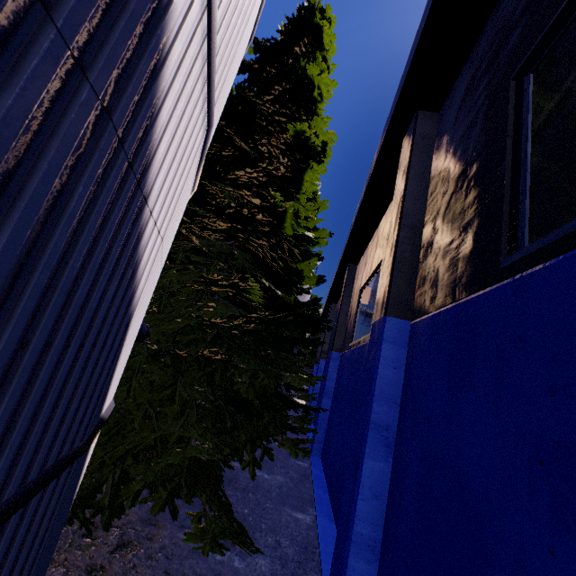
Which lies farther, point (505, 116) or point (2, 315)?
point (505, 116)

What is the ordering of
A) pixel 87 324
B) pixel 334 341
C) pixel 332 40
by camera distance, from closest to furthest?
1. pixel 87 324
2. pixel 332 40
3. pixel 334 341

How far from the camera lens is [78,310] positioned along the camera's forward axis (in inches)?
57.2

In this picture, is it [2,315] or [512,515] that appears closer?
[2,315]

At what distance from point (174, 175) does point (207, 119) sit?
0.92 metres

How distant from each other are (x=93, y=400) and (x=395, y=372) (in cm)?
457

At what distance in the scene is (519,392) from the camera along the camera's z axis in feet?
7.77

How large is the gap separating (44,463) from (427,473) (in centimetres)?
386

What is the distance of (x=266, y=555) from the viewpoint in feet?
19.4

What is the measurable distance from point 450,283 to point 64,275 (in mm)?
4330

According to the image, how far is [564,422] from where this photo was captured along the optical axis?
1.92 meters

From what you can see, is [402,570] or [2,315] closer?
[2,315]

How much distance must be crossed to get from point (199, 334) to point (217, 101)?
15.3 feet

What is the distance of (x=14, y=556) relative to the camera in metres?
1.61

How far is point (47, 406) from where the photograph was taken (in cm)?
144

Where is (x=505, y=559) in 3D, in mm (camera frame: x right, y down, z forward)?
(1621, 2024, 2148)

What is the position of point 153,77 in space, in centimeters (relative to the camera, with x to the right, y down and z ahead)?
(-69, -107, 147)

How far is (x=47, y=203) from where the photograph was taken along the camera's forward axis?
1.01 meters

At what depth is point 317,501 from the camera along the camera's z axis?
891cm

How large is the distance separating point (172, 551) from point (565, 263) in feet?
24.2

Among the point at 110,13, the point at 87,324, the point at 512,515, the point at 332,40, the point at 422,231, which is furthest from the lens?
the point at 332,40

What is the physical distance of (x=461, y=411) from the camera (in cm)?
313

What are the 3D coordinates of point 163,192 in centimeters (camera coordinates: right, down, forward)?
(-95, -73, 220)
